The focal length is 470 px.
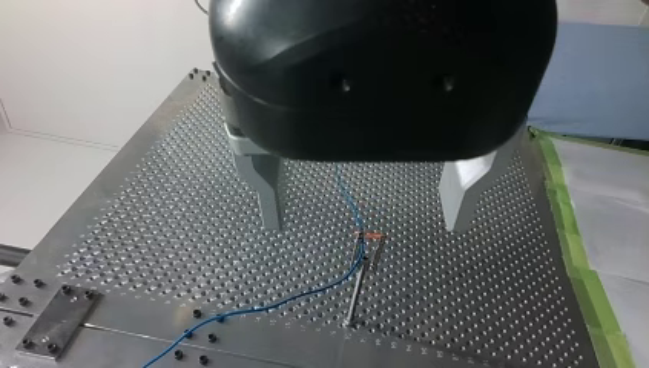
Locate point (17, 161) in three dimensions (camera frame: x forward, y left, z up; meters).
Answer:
(1.855, 1.205, 0.087)

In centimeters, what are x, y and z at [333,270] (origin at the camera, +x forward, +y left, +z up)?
(68.5, -1.4, -12.8)

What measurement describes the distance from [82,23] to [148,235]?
4.105 feet

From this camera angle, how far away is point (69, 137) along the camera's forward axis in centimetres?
195.4

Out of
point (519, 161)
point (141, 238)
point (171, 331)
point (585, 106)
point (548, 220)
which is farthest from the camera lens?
point (585, 106)

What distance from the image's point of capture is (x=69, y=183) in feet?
5.853

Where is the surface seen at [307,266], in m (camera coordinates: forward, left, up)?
(0.687, 0.025, -0.122)

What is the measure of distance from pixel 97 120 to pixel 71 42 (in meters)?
0.318

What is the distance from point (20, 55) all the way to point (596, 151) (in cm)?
190.9

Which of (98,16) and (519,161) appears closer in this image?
(519,161)

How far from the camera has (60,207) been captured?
5.523 feet

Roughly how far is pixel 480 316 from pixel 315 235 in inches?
10.72

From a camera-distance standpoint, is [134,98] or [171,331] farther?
[134,98]

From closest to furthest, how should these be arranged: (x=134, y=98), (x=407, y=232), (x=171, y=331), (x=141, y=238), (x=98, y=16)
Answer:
(x=171, y=331), (x=141, y=238), (x=407, y=232), (x=98, y=16), (x=134, y=98)

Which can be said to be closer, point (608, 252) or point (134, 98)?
point (608, 252)

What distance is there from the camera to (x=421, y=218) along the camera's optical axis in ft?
2.620

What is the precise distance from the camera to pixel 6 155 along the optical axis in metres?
1.877

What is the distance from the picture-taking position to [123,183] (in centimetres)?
78.6

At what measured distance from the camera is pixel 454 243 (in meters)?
0.761

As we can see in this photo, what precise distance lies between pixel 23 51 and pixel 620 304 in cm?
197.7

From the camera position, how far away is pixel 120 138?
1918 millimetres

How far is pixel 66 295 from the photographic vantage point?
0.598 metres

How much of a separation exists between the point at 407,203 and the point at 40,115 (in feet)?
5.601
